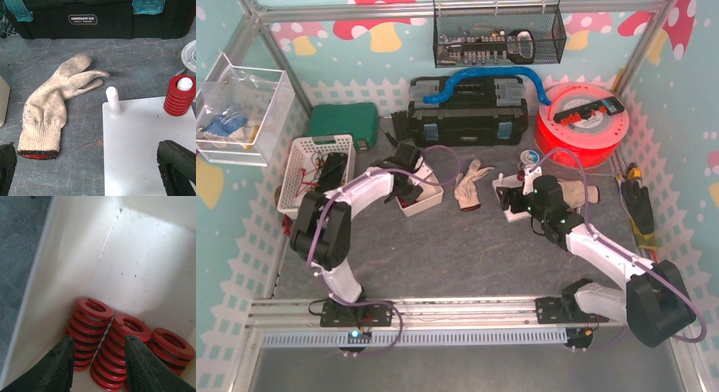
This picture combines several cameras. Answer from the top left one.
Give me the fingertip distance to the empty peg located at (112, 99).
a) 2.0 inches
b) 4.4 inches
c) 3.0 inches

b)

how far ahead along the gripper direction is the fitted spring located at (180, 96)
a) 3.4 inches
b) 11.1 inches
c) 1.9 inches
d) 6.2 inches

a)

